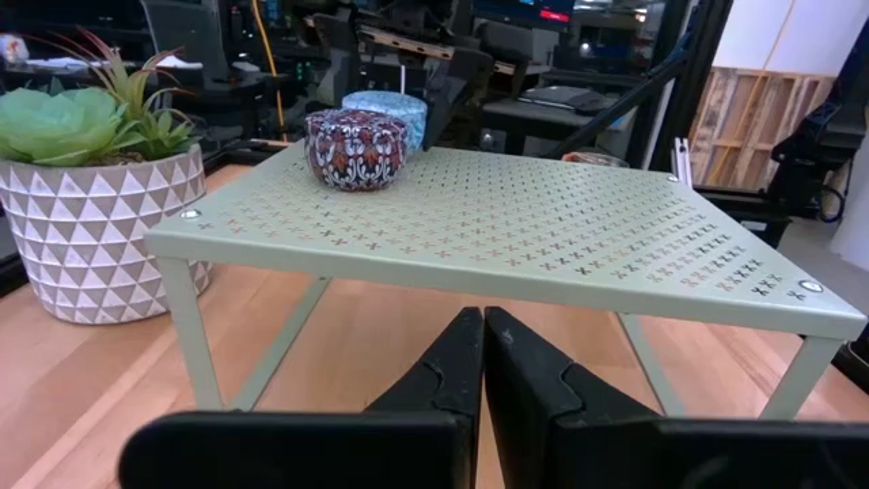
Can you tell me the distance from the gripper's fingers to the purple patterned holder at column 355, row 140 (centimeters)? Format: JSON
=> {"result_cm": 15.8}
